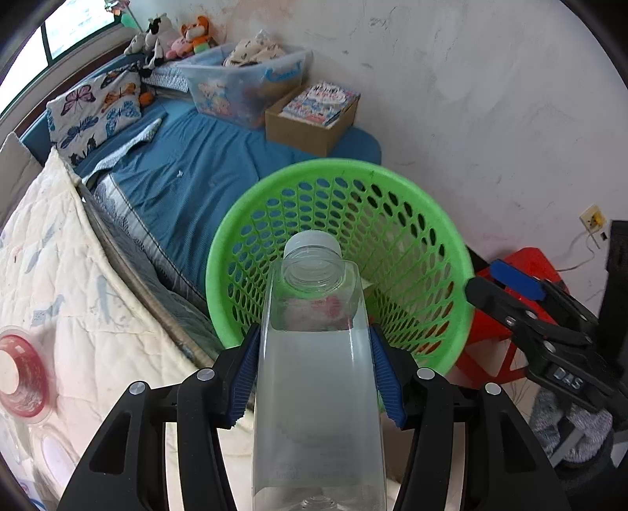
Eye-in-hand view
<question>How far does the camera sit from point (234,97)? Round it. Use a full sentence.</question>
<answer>Measured from the camera, point (234,97) is 60 centimetres away.</answer>
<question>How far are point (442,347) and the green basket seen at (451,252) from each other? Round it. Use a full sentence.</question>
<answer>Between point (442,347) and the green basket seen at (451,252), the distance is 11 centimetres.</answer>
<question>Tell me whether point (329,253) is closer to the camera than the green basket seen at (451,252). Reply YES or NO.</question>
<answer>YES</answer>
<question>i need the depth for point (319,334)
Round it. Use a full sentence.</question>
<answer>Judging by eye, point (319,334) is 11 centimetres from the camera.</answer>
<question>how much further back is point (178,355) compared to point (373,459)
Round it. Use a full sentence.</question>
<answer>Relative to the camera, point (178,355) is deeper than point (373,459) by 7 centimetres.</answer>
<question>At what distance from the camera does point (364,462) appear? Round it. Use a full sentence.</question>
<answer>The distance between the lens and point (364,462) is 7 centimetres.</answer>
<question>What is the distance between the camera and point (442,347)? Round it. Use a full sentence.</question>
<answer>Point (442,347) sits 20 centimetres from the camera.</answer>
